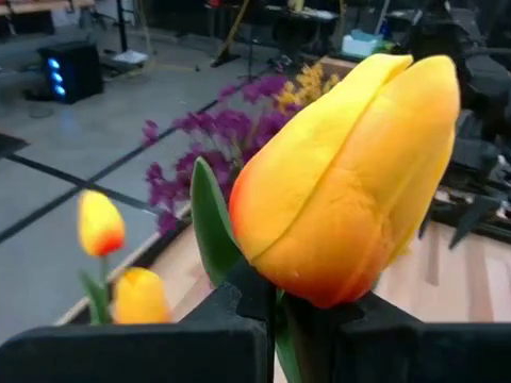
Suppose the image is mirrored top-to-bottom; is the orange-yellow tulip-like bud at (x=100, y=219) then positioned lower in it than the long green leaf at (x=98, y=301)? yes
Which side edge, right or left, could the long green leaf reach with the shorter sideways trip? left
